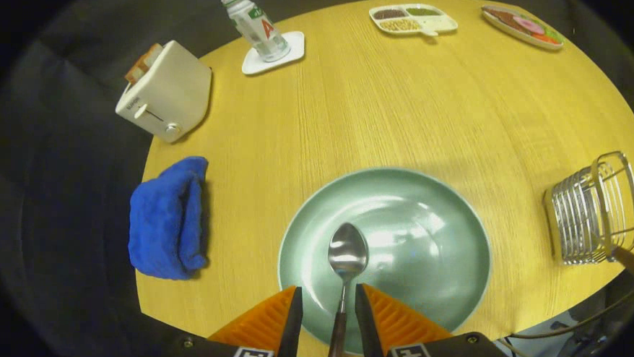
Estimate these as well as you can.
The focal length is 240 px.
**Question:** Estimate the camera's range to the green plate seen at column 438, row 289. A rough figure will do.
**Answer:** Maybe 0.18 m.

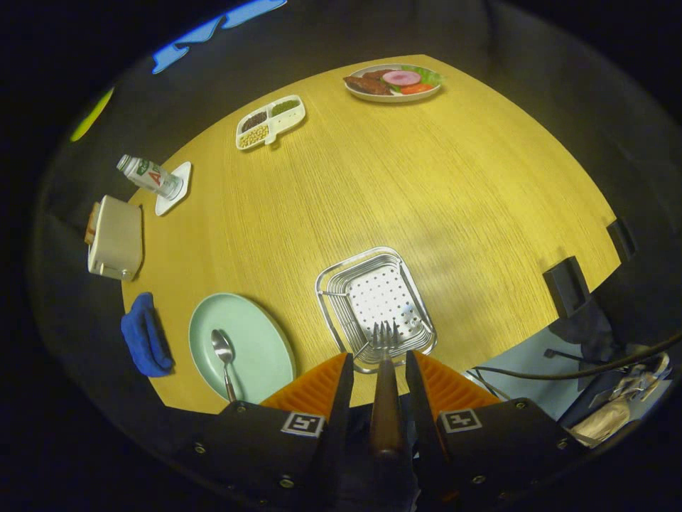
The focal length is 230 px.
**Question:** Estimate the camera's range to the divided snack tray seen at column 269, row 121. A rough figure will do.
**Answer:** Maybe 0.40 m.

